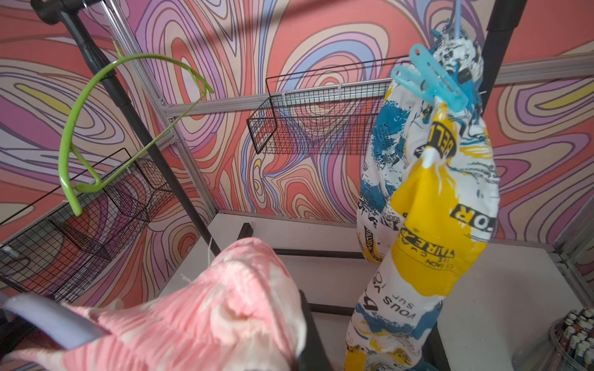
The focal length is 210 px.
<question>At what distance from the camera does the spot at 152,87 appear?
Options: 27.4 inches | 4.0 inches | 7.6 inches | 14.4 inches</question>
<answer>27.4 inches</answer>
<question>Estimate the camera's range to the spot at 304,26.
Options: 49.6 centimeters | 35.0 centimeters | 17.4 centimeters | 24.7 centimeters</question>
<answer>49.6 centimeters</answer>
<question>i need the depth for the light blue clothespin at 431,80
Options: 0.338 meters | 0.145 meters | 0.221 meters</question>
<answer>0.145 meters</answer>
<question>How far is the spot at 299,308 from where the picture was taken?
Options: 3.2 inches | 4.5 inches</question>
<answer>3.2 inches</answer>
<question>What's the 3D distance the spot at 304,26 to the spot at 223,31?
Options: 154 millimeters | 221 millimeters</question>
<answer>221 millimeters</answer>
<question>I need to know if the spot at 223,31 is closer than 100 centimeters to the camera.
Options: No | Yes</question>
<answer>Yes</answer>
